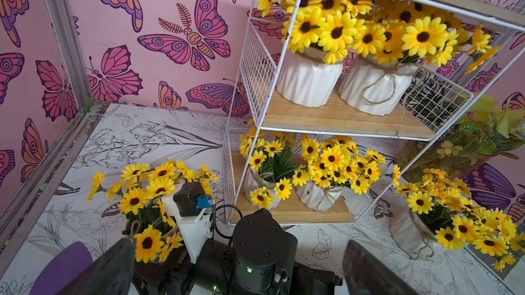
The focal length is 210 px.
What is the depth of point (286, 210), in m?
0.466
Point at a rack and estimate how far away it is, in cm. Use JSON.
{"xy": [434, 101], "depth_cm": 35.4}
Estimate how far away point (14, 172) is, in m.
0.425
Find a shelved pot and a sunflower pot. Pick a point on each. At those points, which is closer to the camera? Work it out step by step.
Shelved pot: pixel (320, 199), depth ≈ 45.4 cm
Sunflower pot: pixel (374, 84), depth ≈ 32.0 cm
Compare the depths: 32.0 < 45.4
Closer to the camera: sunflower pot
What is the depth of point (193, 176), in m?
0.294
